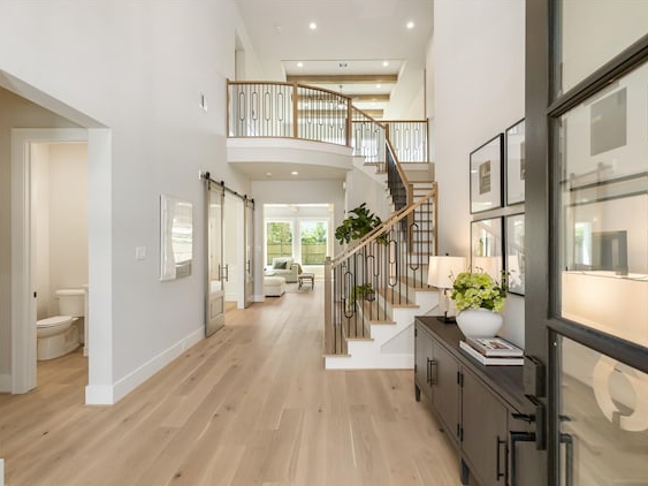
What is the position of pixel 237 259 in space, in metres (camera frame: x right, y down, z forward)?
(-1.83, 0.36, 7.54)

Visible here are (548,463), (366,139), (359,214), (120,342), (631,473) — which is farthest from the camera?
(366,139)

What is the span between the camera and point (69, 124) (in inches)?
125

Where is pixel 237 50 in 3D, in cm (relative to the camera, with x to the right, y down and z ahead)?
(-185, -413, 761)

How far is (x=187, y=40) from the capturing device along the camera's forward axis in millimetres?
4524

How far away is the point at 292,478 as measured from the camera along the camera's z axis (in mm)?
2052

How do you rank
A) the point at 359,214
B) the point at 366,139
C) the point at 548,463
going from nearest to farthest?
the point at 548,463 → the point at 359,214 → the point at 366,139

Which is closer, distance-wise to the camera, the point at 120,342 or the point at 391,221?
the point at 120,342

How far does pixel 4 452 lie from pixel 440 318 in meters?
3.28

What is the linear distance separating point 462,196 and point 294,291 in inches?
289

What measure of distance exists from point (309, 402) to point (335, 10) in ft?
23.4

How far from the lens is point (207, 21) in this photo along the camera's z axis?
17.3ft

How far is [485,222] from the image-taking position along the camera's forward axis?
2860 mm

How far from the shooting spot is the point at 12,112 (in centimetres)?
317

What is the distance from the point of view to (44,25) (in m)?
2.34

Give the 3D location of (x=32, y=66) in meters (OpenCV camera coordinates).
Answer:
(-1.83, -1.11, 2.24)

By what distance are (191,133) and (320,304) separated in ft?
15.4

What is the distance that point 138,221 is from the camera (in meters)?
3.45

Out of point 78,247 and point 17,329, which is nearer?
point 17,329

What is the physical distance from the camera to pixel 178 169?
432 cm

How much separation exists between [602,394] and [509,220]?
1902mm

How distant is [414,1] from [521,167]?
602 cm

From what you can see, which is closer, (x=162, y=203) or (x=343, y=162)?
(x=162, y=203)
